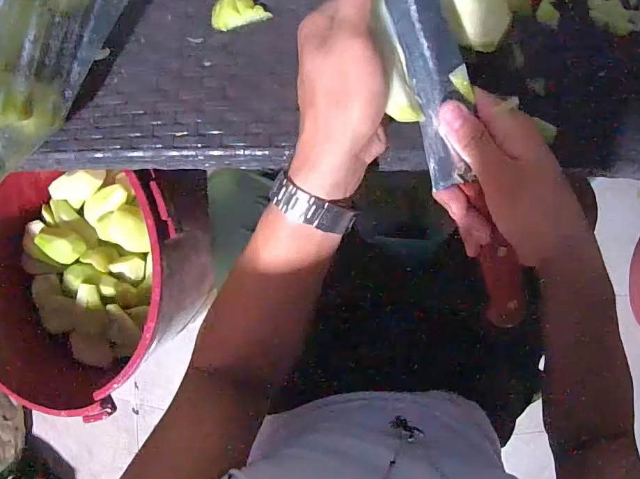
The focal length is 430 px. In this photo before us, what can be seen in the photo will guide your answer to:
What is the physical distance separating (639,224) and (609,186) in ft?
0.505

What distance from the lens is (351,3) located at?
22.1 centimetres

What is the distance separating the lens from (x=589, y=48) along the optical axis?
1.003 feet

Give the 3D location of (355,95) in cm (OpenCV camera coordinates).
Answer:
(2.0, -8.0, 23.1)

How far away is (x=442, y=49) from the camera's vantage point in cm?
25.8

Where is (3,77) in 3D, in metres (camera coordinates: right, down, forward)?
(-0.210, -0.103, 0.213)

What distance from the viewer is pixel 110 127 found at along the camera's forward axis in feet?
1.072

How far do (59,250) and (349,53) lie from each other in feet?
2.289

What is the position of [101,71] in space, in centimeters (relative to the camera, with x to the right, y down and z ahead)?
(-19.3, -14.6, 32.4)

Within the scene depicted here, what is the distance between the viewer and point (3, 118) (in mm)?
229

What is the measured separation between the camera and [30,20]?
21.2 cm

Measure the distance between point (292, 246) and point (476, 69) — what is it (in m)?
0.200

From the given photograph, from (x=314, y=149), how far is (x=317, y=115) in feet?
0.068

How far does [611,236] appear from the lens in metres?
1.020

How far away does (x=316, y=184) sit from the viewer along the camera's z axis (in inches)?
10.31

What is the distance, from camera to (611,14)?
0.301m
